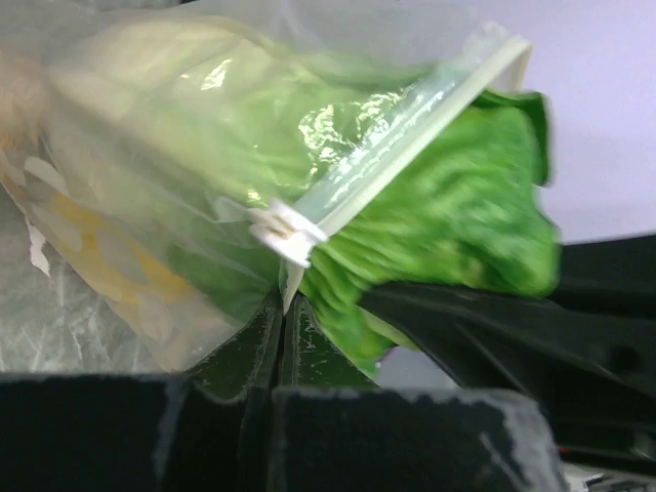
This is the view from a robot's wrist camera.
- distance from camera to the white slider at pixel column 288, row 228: 11 centimetres
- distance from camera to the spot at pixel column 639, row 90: 58 centimetres
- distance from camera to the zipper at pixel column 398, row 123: 11 centimetres
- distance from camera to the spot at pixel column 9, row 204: 24 centimetres
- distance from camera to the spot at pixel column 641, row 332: 12 centimetres
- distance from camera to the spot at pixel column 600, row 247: 13 centimetres
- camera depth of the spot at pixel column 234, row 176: 11 centimetres
